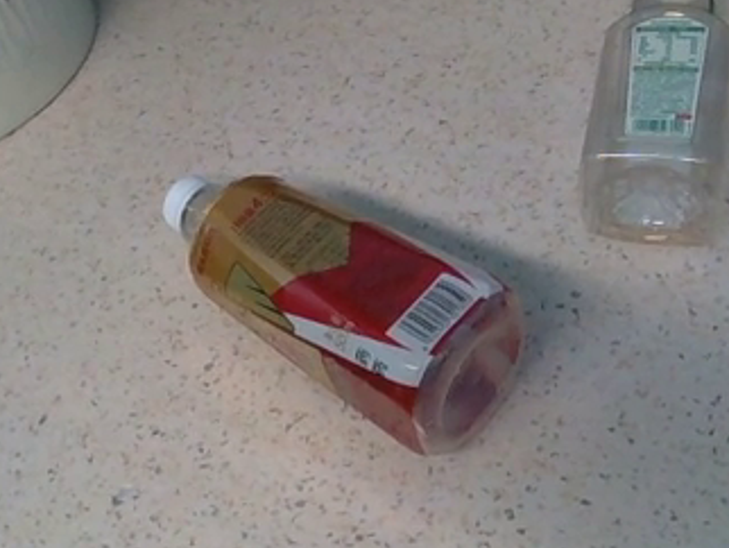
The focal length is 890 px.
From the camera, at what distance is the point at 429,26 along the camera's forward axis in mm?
539

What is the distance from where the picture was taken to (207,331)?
1.416ft

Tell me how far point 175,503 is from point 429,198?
0.19m

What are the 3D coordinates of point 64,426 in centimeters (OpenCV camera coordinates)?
(-14.3, 7.2, 41.3)

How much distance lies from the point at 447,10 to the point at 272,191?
0.22m

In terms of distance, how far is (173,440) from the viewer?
397 mm

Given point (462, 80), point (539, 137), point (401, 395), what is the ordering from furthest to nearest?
point (462, 80) > point (539, 137) > point (401, 395)

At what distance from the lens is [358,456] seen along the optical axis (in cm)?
37.5

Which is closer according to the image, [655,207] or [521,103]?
[655,207]

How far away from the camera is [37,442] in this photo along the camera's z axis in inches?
16.18

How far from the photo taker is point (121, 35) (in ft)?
1.99

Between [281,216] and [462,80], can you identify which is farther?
[462,80]

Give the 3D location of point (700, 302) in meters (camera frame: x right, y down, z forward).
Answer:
(0.140, 0.011, 0.387)

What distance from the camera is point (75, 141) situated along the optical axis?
0.55 meters

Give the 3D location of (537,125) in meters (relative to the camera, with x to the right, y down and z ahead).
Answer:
(0.089, -0.078, 0.470)

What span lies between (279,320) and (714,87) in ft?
0.68

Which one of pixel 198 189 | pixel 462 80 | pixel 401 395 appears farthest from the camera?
pixel 462 80

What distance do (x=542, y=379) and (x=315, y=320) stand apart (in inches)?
3.99

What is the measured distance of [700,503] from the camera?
338 mm

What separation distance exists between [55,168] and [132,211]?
0.08 meters

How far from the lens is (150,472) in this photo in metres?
0.39

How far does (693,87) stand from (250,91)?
0.859 ft

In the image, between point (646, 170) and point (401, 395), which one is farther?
point (646, 170)
